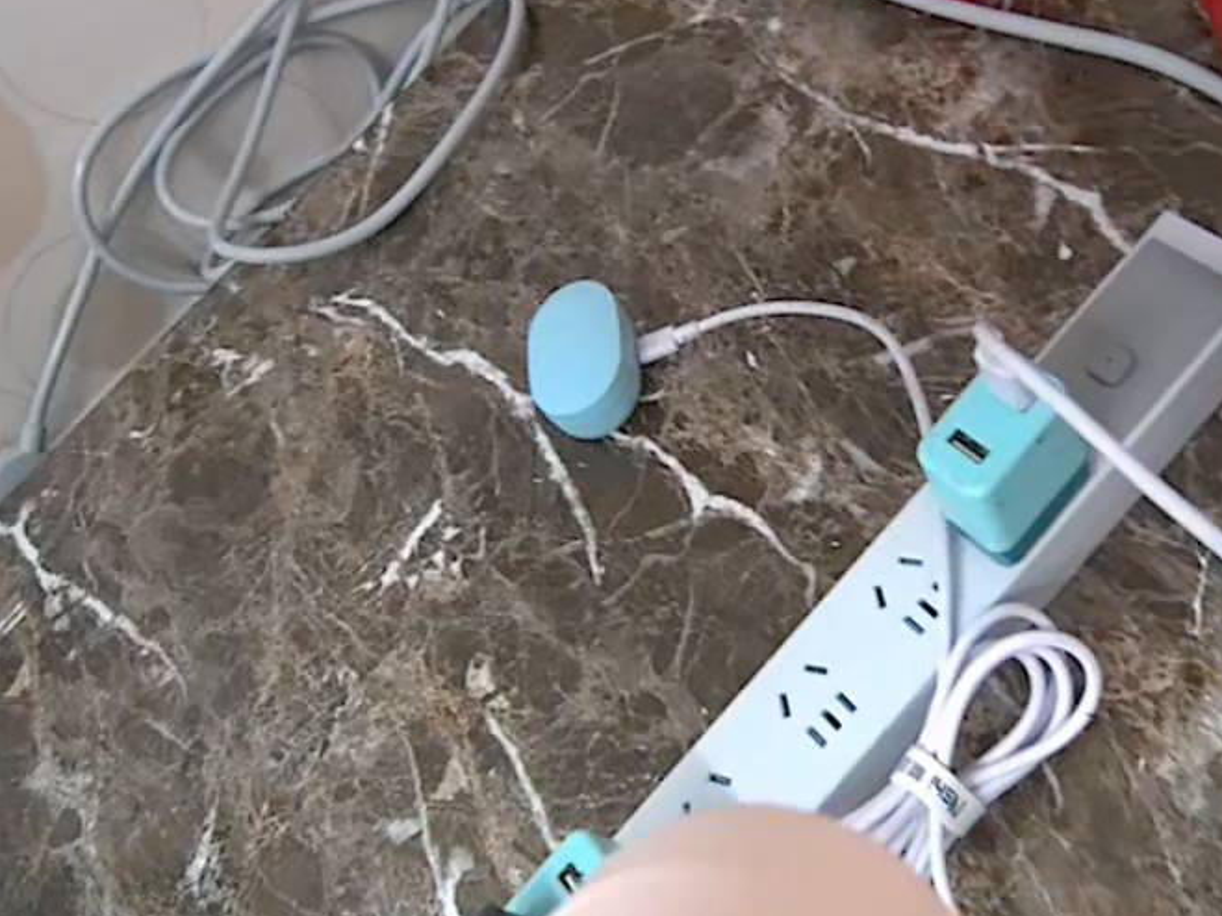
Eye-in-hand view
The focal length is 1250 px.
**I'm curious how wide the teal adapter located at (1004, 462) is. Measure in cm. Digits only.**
4.2

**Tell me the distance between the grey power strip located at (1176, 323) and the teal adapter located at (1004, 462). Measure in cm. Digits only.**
8.8

